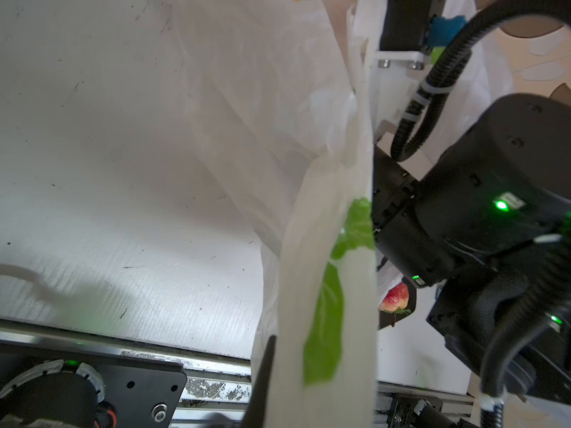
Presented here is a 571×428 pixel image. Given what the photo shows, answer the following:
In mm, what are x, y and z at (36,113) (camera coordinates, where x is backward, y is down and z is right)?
(-182, -72, -191)

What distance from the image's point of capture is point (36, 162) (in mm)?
183

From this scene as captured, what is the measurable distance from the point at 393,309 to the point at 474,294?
0.783 ft

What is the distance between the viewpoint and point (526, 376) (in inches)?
5.15

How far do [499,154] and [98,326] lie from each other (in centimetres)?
29.8

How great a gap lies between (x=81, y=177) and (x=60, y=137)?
3.2cm

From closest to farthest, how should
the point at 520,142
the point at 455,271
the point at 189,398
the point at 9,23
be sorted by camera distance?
the point at 520,142, the point at 455,271, the point at 9,23, the point at 189,398

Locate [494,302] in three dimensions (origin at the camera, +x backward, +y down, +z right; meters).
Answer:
(-0.131, 0.045, 0.114)

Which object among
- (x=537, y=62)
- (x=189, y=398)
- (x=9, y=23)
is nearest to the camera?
(x=9, y=23)

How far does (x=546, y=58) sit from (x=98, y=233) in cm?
89.7

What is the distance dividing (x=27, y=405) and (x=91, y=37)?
0.255 m

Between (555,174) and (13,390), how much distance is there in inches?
12.67

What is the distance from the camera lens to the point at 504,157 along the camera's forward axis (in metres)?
0.090

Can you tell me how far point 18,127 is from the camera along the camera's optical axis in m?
0.177

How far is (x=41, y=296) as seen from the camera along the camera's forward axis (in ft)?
0.623

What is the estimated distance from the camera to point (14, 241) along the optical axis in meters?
0.180

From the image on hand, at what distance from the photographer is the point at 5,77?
17.3 centimetres

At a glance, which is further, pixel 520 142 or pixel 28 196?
pixel 28 196

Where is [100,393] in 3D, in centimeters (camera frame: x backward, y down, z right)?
(-19.6, 13.9, -15.3)

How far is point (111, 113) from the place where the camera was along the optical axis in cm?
20.6

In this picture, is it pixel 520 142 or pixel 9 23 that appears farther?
pixel 9 23

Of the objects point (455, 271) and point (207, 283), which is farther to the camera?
point (207, 283)

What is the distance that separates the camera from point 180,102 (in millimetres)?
234
